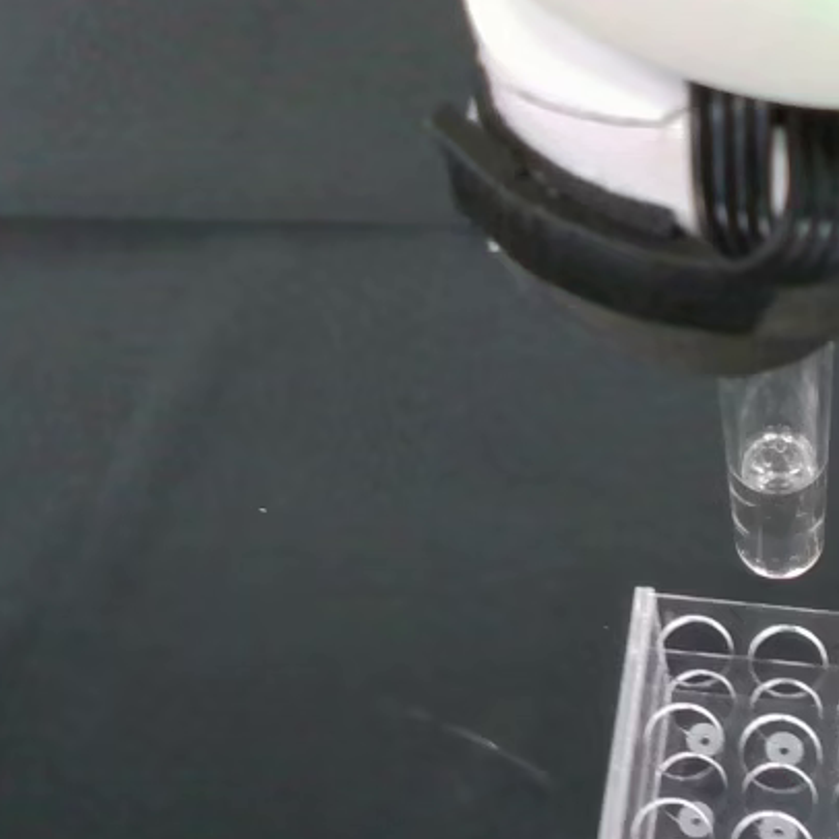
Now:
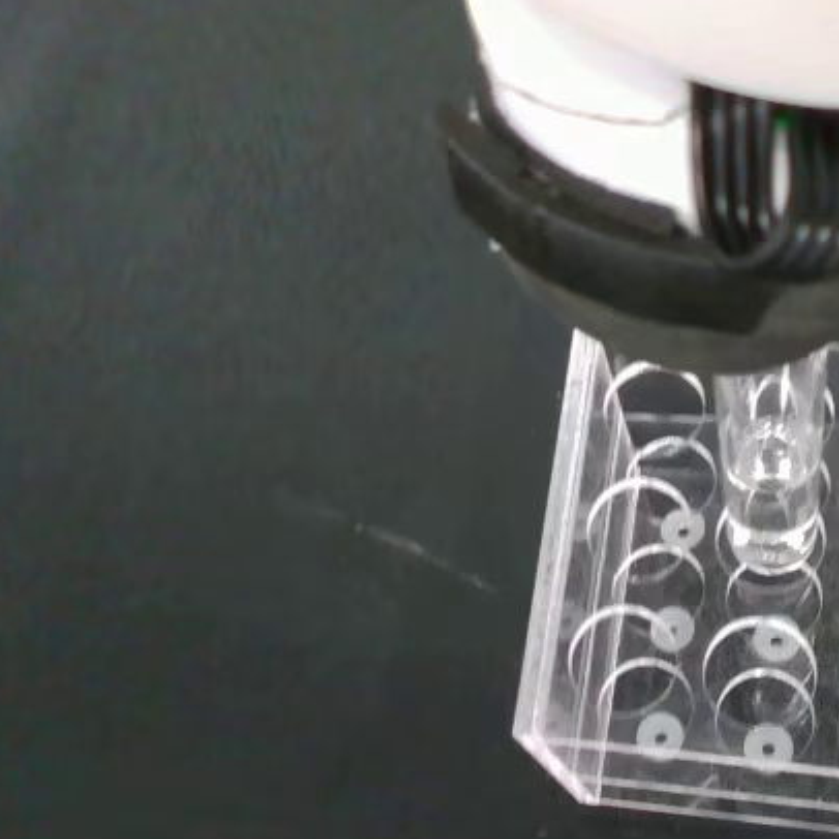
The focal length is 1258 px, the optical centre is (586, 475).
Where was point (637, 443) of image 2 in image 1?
[674, 672]
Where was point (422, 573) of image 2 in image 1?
[505, 767]
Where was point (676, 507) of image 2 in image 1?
[704, 721]
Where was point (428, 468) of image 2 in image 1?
[511, 684]
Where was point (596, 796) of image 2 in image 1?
out of view
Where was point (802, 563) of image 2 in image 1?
[800, 771]
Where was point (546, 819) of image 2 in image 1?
out of view
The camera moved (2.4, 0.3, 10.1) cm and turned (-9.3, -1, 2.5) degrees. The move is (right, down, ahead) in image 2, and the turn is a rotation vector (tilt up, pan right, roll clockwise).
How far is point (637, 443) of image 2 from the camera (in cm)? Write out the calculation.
Match in image 1: (674, 672)
Lens distortion: small
Without the rotation = (674, 672) rotated by (9.3, 1, -2.5) degrees = (699, 462)
Disparity in x = 699 - 637 = 62 px
Pixels from centre = 699 - 586 = 113 px
Depth = (focal length * move right - pixels from centre * move ahead) / disparity = (1258 * 2.4 - 113 * 10.1) / 62 = (3019.2 - 1141.3) / 62 = 1877.9 / 62 = 30.3 cm
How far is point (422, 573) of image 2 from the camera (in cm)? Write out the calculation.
Match in image 1: (505, 767)
Lens distortion: small
Without the rotation = (505, 767) rotated by (9.3, 1, -2.5) degrees = (537, 560)
Disparity in x = 537 - 422 = 115 px
Pixels from centre = 537 - 586 = -49 px
Depth = (focal length * move right - pixels from centre * move ahead) / disparity = (1258 * 2.4 - (-49) * 10.1) / 115 = (3019.2 - (-494.9)) / 115 = 3514.1 / 115 = 30.6 cm
